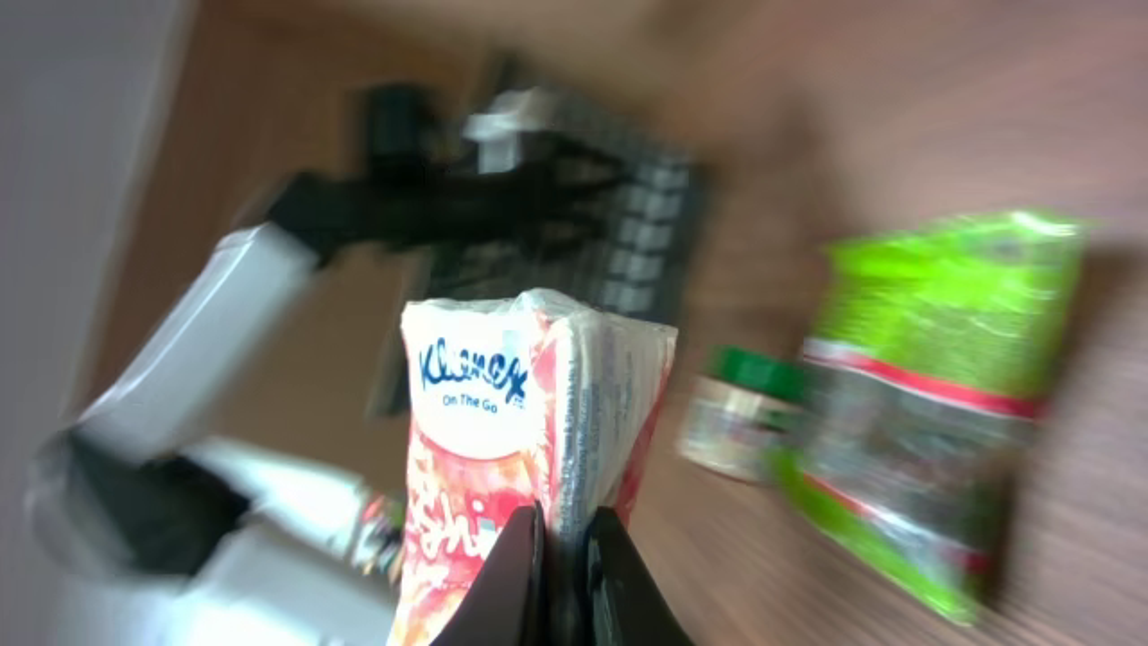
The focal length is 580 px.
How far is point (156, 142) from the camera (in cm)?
84.1
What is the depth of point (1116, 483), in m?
0.22
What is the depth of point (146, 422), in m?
0.40
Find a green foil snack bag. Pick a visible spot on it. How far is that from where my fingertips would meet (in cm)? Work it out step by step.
Where the fingertips would meet: at (567, 535), depth ≈ 9.5 cm
Green foil snack bag: at (930, 347), depth ≈ 29.3 cm
Forward = object depth - fingertip depth = 29.3 - 9.5 = 19.8 cm
Right of the fingertips ≈ 18.4 cm
Down from the fingertips ≈ -2.2 cm
Total distance = sqrt(forward^2 + right^2 + down^2) = sqrt(19.8^2 + 18.4^2 + (-2.2)^2) = 27.1 cm
